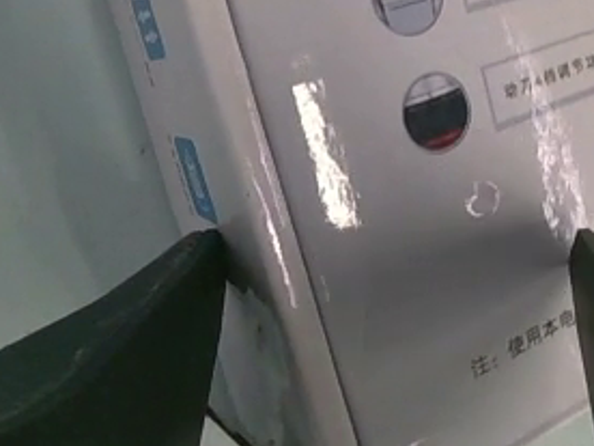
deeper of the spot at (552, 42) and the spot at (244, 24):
the spot at (552, 42)
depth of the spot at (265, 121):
12.4 cm
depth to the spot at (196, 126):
13.4 cm
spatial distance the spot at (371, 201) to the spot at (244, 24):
3.4 cm
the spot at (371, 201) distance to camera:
13.1 cm
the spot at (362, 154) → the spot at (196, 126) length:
2.7 cm
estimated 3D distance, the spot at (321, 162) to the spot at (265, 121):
1.1 cm
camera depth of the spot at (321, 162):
12.7 cm
